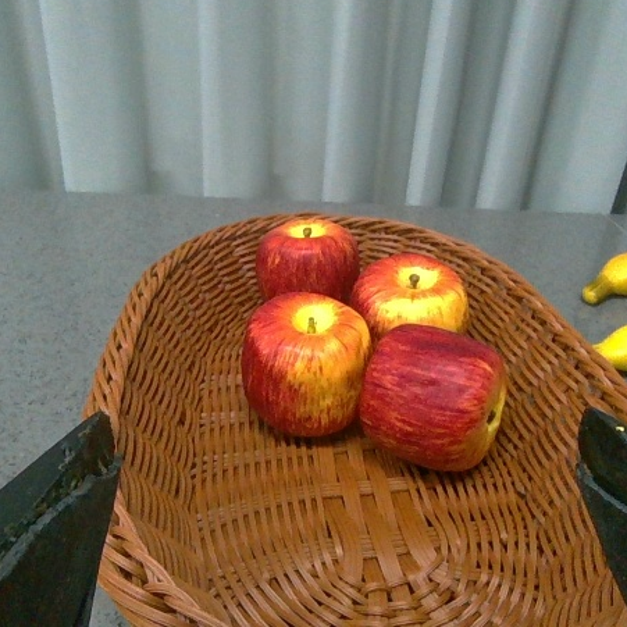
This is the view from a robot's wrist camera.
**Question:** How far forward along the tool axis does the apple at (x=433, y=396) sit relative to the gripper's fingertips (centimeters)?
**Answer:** 11.2 centimetres

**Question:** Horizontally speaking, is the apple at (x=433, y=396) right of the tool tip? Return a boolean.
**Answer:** True

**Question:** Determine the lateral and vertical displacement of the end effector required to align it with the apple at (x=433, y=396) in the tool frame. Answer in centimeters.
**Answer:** Right: 5.5 centimetres, down: 8.8 centimetres

